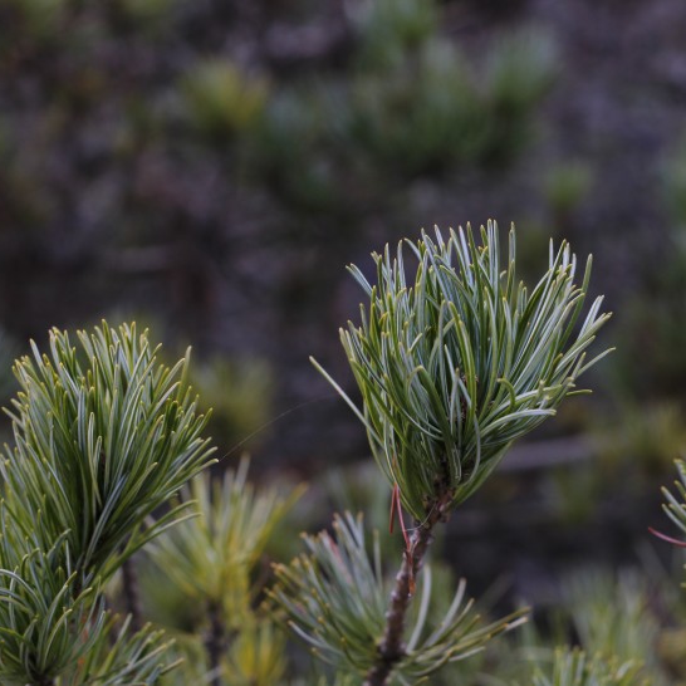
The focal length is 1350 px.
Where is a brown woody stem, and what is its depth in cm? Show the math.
Pixel: (403, 592)
Endpoints: (373, 685), (449, 491)
Span in the image = √((449 − 373)² + (685 − 491)²) = 208 px
Physical span ≈ 4.9 cm
Distance = focal length × physical span / span in the image = 1350 × 4.9 / 208 = 31.8 cm
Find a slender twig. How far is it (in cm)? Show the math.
Pixel: (131, 593)
Endpoints: (127, 559), (137, 630)
Span in the image = √((137 − 127)² + (630 − 559)²) = 72 px
Physical span ≈ 1.8 cm
Distance = focal length × physical span / span in the image = 1350 × 1.8 / 72 = 33.8 cm
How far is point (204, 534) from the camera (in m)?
0.382
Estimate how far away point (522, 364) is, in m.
0.298
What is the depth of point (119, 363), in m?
0.301
